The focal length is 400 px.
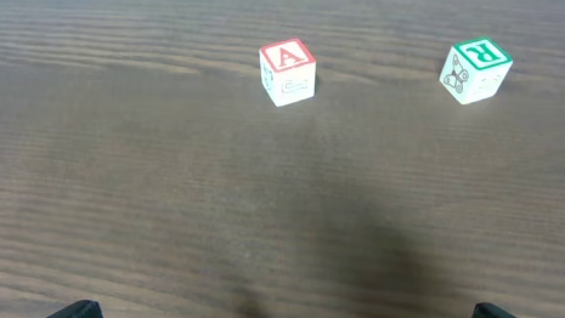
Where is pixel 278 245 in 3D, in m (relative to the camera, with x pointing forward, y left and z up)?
(0.213, 0.002, -0.048)

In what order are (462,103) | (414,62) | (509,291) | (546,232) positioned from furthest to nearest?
1. (414,62)
2. (462,103)
3. (546,232)
4. (509,291)

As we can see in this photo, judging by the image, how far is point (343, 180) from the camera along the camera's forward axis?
0.787 feet

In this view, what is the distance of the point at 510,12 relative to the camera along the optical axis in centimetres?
34.7

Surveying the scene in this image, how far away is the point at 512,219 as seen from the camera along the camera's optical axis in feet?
0.727

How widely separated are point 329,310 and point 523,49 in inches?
10.37

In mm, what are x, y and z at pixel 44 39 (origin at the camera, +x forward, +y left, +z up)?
(333, 199, 100)

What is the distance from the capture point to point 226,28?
0.338m

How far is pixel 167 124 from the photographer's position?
0.271 m

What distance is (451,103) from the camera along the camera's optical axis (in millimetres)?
280

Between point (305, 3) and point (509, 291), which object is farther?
point (305, 3)

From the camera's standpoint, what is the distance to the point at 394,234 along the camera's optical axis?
217mm

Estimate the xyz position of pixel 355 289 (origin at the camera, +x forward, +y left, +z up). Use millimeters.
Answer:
(197, -37, -67)

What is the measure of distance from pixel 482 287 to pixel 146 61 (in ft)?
0.912

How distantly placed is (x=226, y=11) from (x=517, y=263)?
0.293 meters

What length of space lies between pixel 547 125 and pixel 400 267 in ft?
0.502

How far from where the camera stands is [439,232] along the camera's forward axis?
21.7 cm

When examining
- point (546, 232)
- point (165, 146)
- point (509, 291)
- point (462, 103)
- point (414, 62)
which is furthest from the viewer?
point (414, 62)

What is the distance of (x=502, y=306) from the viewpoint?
0.628 ft

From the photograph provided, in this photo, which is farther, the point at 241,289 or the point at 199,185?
the point at 199,185

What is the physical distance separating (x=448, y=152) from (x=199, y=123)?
0.165 m

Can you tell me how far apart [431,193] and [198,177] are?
14.1cm

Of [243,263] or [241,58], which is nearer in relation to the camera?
[243,263]
